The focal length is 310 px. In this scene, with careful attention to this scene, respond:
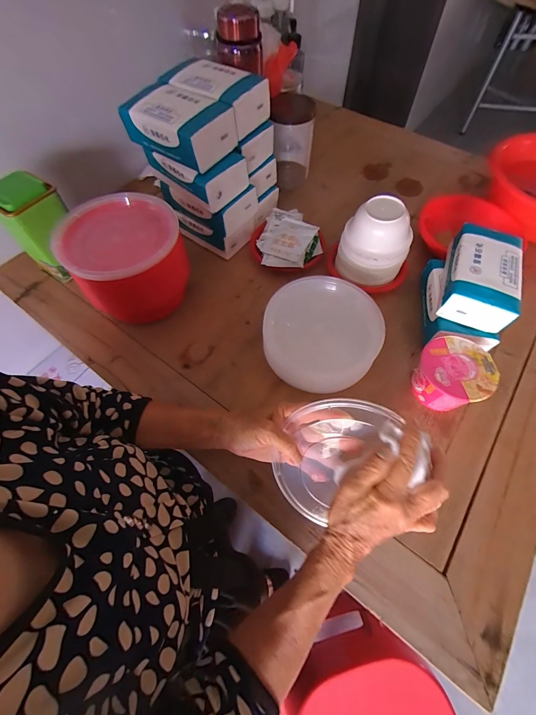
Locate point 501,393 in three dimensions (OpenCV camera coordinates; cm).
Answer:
(36.0, 5.6, 48.1)

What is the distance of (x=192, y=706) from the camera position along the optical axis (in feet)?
0.829

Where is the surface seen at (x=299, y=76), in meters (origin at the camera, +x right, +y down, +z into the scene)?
(0.069, -0.617, 0.684)

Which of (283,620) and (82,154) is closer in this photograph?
(283,620)

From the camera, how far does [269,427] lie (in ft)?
1.120

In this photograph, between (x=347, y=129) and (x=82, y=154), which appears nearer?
(x=82, y=154)

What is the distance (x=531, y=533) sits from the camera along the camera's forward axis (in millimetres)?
384

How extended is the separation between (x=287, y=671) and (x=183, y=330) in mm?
446

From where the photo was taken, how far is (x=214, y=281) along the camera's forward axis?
0.586 m

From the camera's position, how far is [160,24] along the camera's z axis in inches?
27.53

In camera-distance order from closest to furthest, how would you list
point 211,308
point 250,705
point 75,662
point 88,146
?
point 75,662 → point 250,705 → point 211,308 → point 88,146

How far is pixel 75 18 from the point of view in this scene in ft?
2.298

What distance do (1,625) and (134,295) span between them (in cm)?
37.0

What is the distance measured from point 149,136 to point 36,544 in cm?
53.6

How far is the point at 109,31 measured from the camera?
734 mm

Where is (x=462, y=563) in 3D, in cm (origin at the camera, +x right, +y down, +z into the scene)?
(23.0, 24.3, 36.7)

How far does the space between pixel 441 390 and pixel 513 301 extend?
16.0cm

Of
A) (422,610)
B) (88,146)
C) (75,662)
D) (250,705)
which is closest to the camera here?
(75,662)

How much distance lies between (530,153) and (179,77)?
721 millimetres

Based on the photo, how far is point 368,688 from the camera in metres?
0.542

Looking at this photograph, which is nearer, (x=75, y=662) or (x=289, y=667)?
(x=75, y=662)

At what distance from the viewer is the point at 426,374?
42.5cm

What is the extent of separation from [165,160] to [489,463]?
65.9cm
